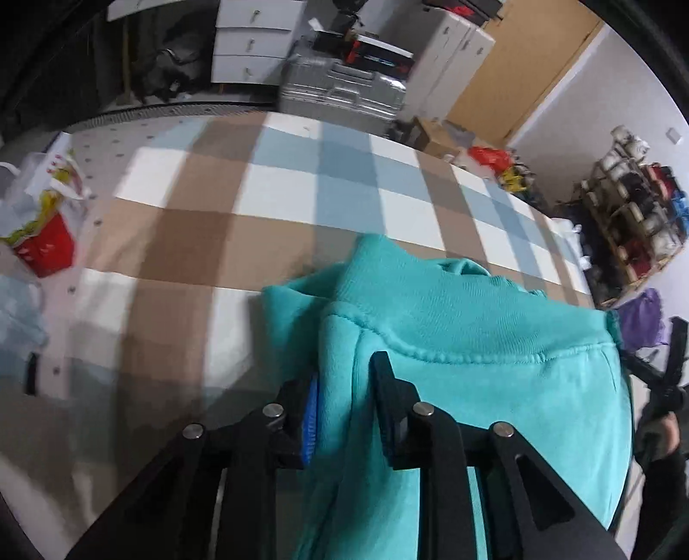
The spot at [322, 482] — depth? I need it in centimeters.
Answer: About 8.6 cm
The turquoise sweatshirt at pixel [473, 344] — depth? I need it in centimeters.
Answer: About 13.9 cm
The spot at [295, 212] — depth? I need it in centimeters.
Answer: About 19.7 cm
The silver suitcase at pixel [344, 90] — depth? I need it in centimeters.
Answer: About 76.1 cm
The checked cover at pixel [258, 194] — depth? I need it in centimeters.
Answer: About 19.5 cm
The spot at [537, 286] — depth? I need it in centimeters.
Answer: About 26.6 cm
What's the z-distance of the spot at [297, 208] from the camera? I need it in centimeters.
Answer: About 19.9 cm
How far is the spot at [407, 159] from where the picture was taken? I need it in centimeters.
Answer: About 28.2 cm
